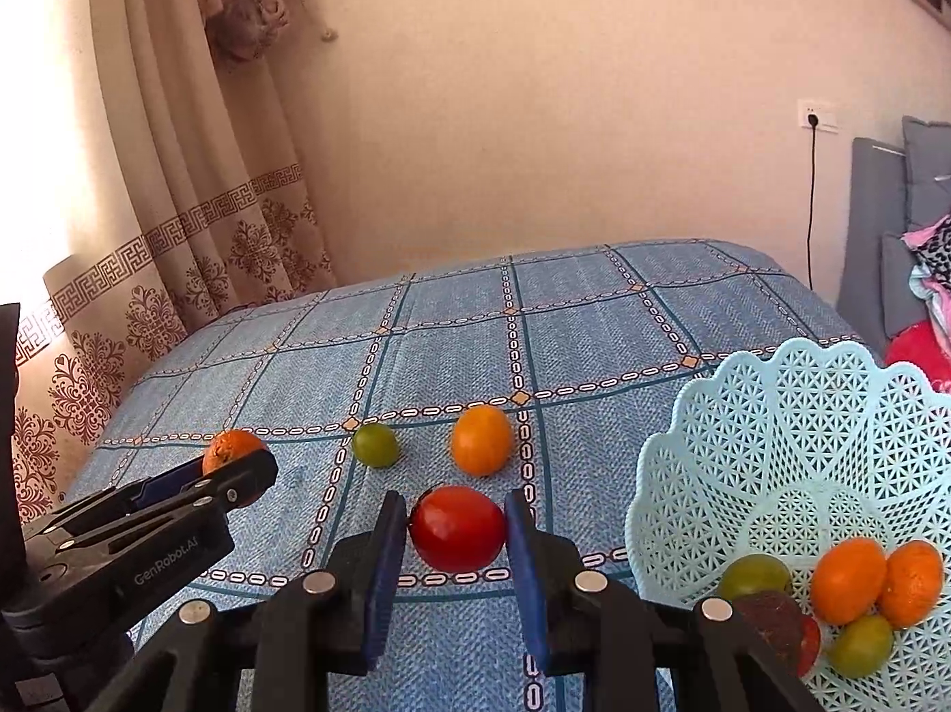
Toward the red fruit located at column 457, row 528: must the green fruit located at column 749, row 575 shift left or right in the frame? Left
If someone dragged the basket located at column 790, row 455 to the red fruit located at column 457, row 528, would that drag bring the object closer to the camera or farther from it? Closer
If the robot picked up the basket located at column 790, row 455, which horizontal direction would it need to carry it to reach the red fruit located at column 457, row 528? Left
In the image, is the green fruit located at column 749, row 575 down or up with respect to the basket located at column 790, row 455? Down
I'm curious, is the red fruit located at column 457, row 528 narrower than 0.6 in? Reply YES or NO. NO
